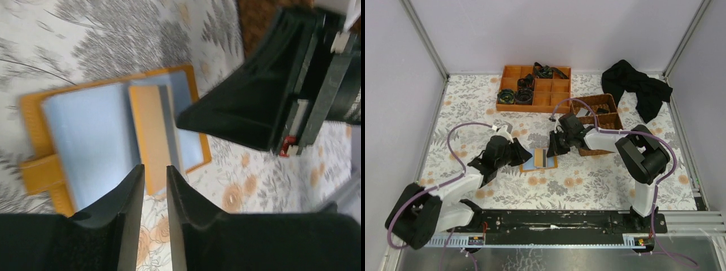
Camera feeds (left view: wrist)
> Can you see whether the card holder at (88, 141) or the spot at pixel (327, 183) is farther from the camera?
The spot at pixel (327, 183)
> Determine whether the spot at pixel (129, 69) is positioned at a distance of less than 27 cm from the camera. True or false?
True
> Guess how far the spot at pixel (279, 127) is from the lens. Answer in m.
0.191 m
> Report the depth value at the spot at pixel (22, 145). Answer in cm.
14.8 cm
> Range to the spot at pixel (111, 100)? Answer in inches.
7.0 in
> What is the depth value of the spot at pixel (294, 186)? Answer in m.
0.426 m
